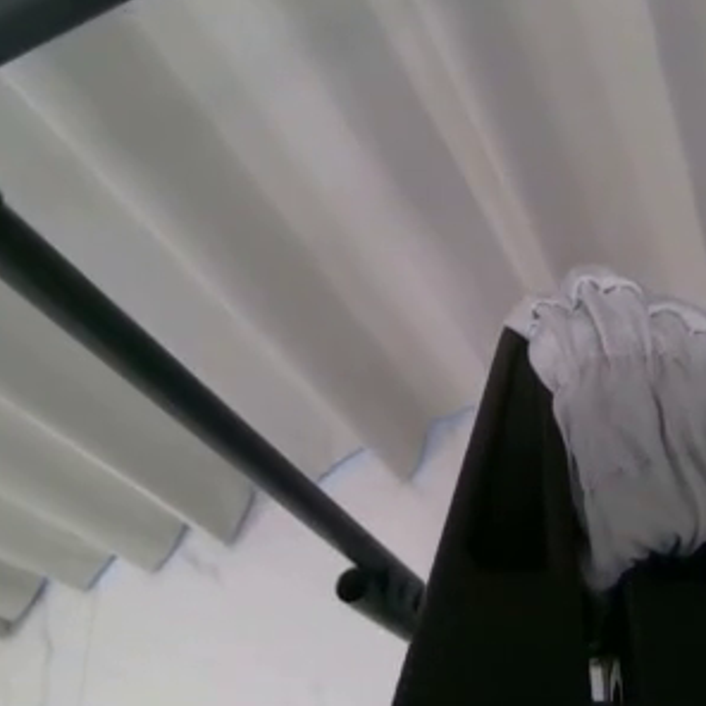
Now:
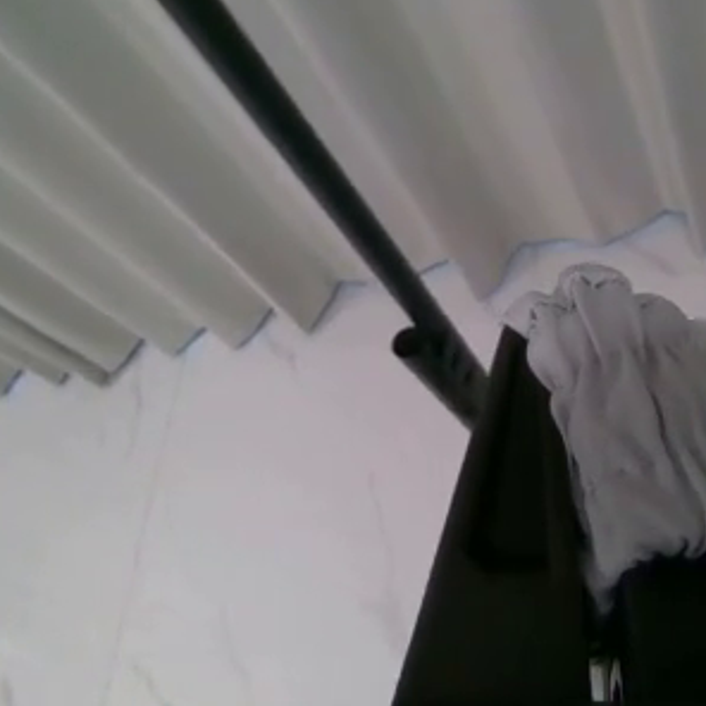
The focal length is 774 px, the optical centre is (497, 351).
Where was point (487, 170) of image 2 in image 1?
[391, 353]
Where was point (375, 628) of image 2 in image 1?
out of view
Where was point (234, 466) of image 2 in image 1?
[164, 703]
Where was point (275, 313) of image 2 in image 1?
[191, 529]
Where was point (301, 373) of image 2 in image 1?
[226, 586]
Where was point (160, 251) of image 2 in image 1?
[61, 485]
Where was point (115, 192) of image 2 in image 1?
[7, 433]
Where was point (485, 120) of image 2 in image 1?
[382, 309]
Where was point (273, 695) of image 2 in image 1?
out of view
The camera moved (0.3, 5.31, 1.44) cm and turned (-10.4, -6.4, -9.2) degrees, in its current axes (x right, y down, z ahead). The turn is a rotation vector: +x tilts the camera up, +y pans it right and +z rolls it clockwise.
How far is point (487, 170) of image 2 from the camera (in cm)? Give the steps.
In image 1: (391, 353)
Lens distortion: small
With the camera's turn undone = (391, 353) rotated by (10.4, 6.4, 9.2) degrees = (489, 202)
Parallax in y = 202 - 170 = 32 px
Pixels from centre = 202 - 351 = -149 px
Depth = (focal length * move down - pixels from centre * move ahead) / parallax = (774 * 5.31 - (-149) * 1.44) / 32 = (4109.94 - (-214.56)) / 32 = 4324.5 / 32 = 135.1 cm
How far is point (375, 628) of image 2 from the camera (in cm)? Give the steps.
In image 1: out of view, so can't triangulate
Depth: about 123.8 cm
